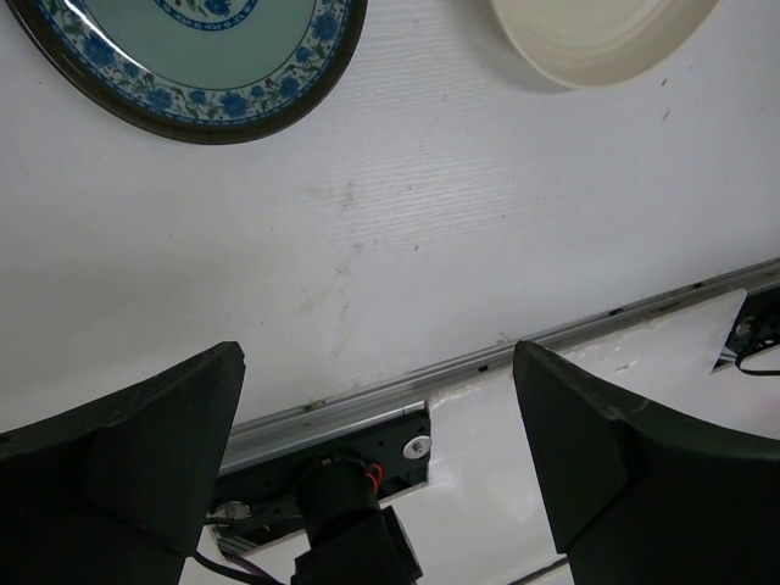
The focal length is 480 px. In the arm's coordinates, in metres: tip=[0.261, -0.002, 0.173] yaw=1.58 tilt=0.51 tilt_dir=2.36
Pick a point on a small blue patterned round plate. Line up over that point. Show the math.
Small blue patterned round plate: at (207, 72)
Where the gripper would land: (281, 195)
Error right in the picture ≈ -0.028 m
Error up in the picture ≈ 0.067 m
Picture right, in the arm's axes = (cos(yaw), sin(yaw)) = (cos(1.58), sin(1.58)) = (-0.009, 1.000)
Picture up, in the arm's axes = (-sin(yaw), cos(yaw)) = (-1.000, -0.009)
Move = error right × picture right + error up × picture up = -0.028 × (-0.009, 1.000) + 0.067 × (-1.000, -0.009) = (-0.067, -0.029) m
Target = tip + move = (0.261, -0.002) + (-0.067, -0.029) = (0.194, -0.031) m
Distance to move = √((-0.067)² + (-0.029)²) = 0.073 m
Lined up before moving (within 0.02 m)? 0.073 ≥ 0.02, so no
